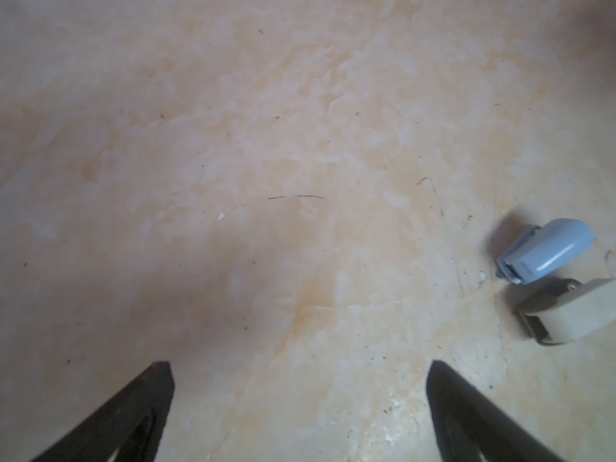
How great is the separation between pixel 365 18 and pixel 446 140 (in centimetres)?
15.4

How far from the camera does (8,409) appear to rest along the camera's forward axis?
0.166 m

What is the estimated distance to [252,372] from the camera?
0.190 m

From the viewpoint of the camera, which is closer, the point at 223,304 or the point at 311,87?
the point at 223,304

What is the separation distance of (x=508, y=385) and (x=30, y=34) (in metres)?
0.501

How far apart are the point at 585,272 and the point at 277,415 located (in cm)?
28.6

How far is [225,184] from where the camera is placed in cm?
22.2

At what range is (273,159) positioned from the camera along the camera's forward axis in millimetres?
233

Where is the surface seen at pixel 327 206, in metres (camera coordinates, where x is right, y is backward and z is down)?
(0.017, -0.228, -0.020)

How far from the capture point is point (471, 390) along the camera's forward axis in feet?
0.255

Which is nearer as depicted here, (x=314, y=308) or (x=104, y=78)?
(x=314, y=308)

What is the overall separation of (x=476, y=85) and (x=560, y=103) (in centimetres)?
9.3

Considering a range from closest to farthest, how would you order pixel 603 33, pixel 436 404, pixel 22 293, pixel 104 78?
pixel 436 404
pixel 22 293
pixel 104 78
pixel 603 33

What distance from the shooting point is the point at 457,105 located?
27.1cm

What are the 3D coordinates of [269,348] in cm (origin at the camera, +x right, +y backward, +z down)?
(-2.9, -19.5, 8.1)

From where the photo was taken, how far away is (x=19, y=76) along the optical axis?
0.222 meters

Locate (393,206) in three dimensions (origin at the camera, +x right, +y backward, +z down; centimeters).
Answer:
(7.5, -23.6, -2.1)

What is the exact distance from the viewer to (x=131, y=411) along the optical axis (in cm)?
7.5

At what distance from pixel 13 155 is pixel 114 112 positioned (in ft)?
0.273

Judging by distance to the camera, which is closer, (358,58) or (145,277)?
(145,277)

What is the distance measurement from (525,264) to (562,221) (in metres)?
0.044

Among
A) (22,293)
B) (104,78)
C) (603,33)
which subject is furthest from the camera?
(603,33)

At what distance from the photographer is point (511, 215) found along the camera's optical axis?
0.248 m
